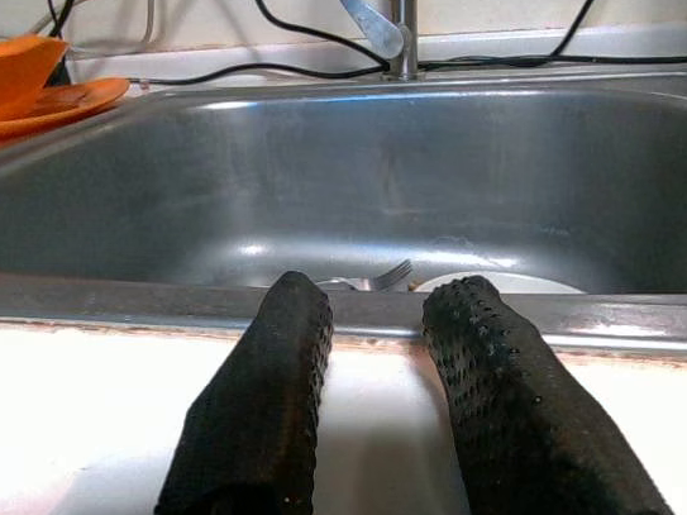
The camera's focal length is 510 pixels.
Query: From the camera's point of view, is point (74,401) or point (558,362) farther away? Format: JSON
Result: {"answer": "point (74,401)"}
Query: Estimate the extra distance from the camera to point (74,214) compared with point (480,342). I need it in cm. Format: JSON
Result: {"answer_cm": 31.0}
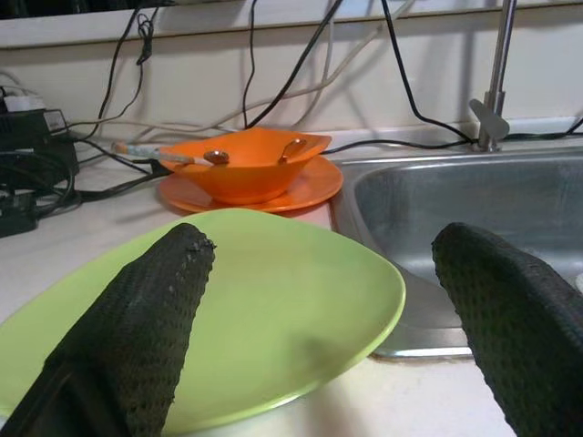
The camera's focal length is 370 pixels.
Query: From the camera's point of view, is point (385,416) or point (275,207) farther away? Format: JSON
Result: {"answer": "point (275,207)"}
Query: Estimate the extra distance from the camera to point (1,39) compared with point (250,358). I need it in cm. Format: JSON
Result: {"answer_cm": 38.7}
